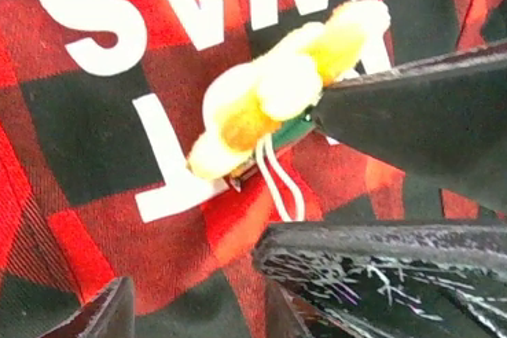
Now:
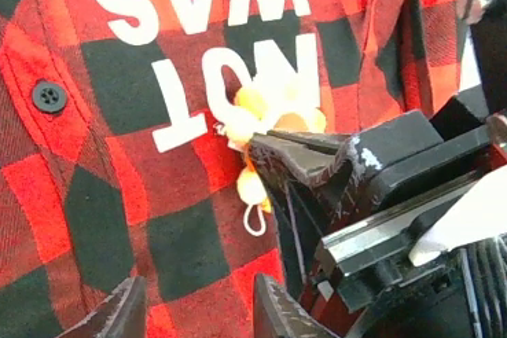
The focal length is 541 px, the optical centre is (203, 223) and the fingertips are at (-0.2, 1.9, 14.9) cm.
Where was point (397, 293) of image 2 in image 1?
out of view
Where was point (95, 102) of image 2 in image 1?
[44, 164]
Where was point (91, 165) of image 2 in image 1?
[28, 268]
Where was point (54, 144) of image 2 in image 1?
out of view
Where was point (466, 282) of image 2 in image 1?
out of view
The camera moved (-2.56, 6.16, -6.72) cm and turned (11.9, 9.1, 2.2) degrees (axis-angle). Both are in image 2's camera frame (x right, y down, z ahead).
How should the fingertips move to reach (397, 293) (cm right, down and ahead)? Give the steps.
Same point in image 1: out of view, so can't triangulate
Estimated depth ≈ 13.3 cm
Right of the camera = (x - centre x) · depth / focal length = (397 - 203) · 13.3 / 541 = 4.8 cm
Down from the camera = (y - centre y) · depth / focal length = (293 - 223) · 13.3 / 541 = 1.7 cm
Offset = (right, down, depth) - fingertips = (4.8, 1.7, 13.3) - (-0.2, 1.9, 14.9) = (5.0, -0.2, -1.6) cm
Between the fingers? maybe
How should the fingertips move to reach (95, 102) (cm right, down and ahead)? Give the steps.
Same point in image 1: (44, 164)
Lens distortion: small
With the camera's turn undone = (44, 164) rotated by (-11.9, -9.1, -2.2) degrees = (-55, 285)
Shift in y = 285 - 102 = 183 px
Pixels from centre = 285 - 223 = 62 px
Depth = (focal length · move down - pixels from centre · move ahead) / shift = (541 · 6.16 - 62 · (-6.72)) / 183 = (3332.56 - (-416.64)) / 183 = 3749.2 / 183 = 20.5 cm
Right of the camera = (x - centre x) · depth / focal length = (95 - 203) · 20.5 / 541 = -4.1 cm
Down from the camera = (y - centre y) · depth / focal length = (102 - 223) · 20.5 / 541 = -4.6 cm
Offset = (right, down, depth) - fingertips = (-4.1, -4.6, 20.5) - (-0.2, 1.9, 14.9) = (-3.9, -6.5, 5.6) cm
Between the fingers? no
